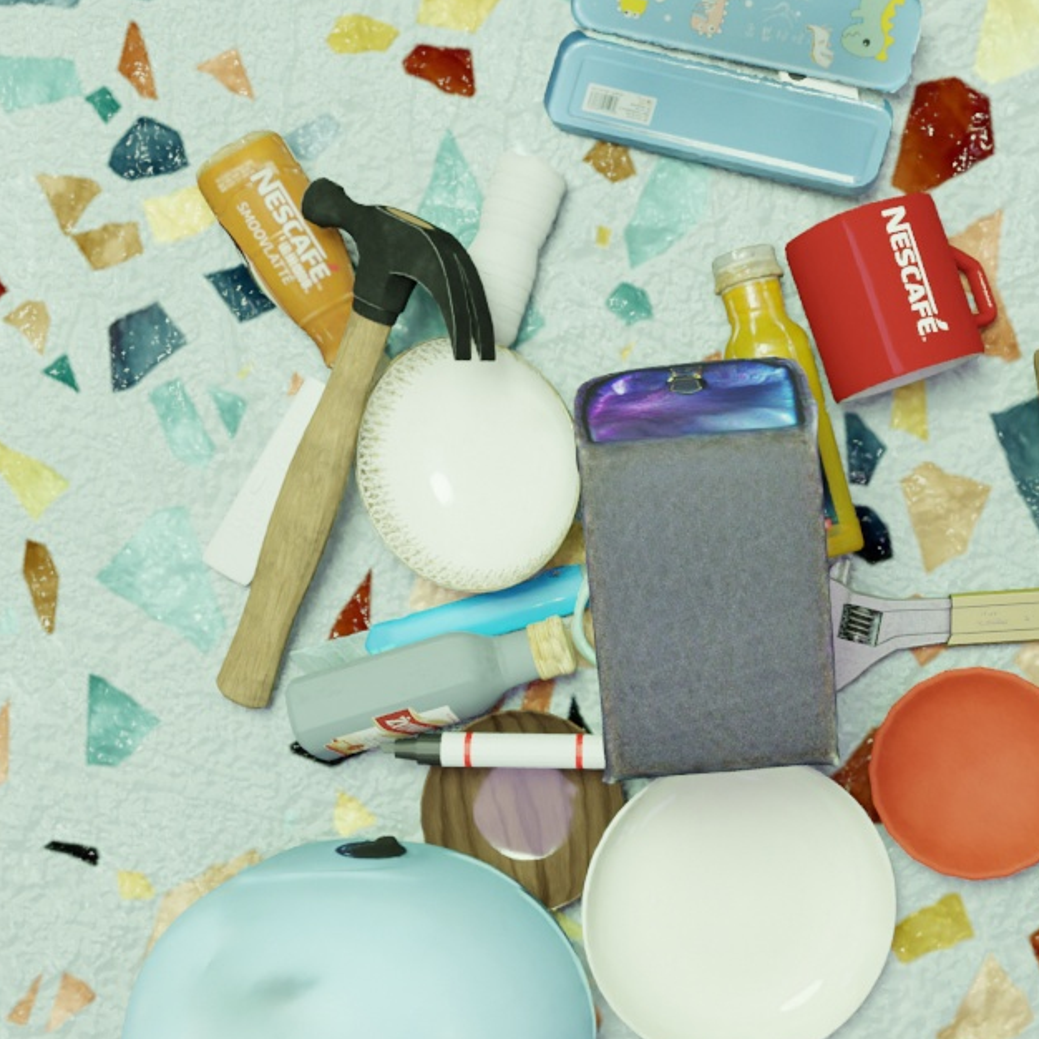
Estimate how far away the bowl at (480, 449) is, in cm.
88.2
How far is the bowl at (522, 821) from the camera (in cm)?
90.1
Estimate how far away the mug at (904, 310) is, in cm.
88.0
